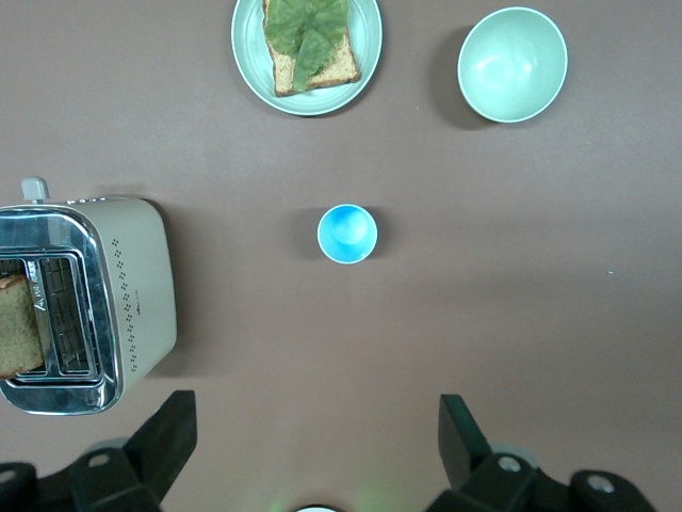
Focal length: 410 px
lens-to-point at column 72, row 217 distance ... 0.44 meters.
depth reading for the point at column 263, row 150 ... 0.60 meters.
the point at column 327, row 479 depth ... 0.70 meters.
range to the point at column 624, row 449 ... 0.67 meters.
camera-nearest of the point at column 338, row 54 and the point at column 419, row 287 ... The point at column 338, row 54.
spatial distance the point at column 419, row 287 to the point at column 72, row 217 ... 0.46 meters.
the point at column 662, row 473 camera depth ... 0.68 meters.
